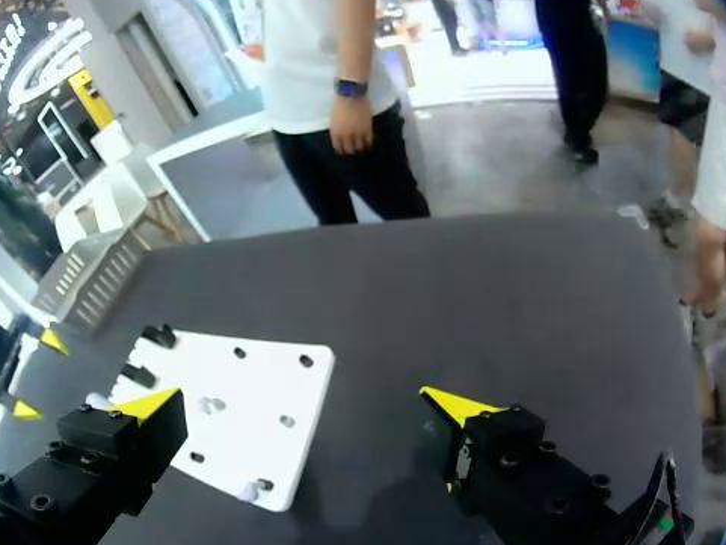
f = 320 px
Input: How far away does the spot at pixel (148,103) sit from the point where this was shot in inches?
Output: 94.5
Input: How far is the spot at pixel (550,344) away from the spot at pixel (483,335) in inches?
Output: 2.5
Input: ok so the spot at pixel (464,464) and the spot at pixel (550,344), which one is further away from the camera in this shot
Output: spot at pixel (550,344)
